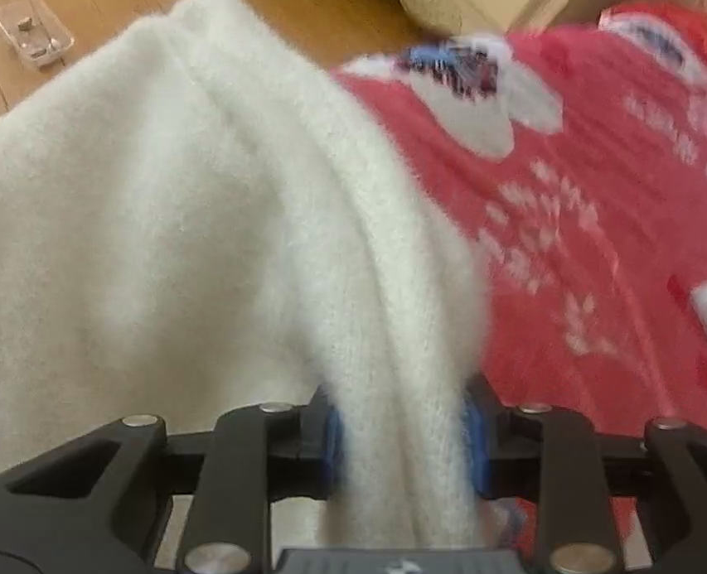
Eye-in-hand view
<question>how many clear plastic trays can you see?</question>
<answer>Just one</answer>
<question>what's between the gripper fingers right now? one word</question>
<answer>Fabric</answer>
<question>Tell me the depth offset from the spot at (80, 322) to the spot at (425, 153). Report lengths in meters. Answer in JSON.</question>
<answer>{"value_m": 0.25}</answer>
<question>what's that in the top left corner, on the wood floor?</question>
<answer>It's a small clear plastic tray with a few little items in it.</answer>
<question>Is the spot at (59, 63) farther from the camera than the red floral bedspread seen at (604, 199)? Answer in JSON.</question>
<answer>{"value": true}</answer>
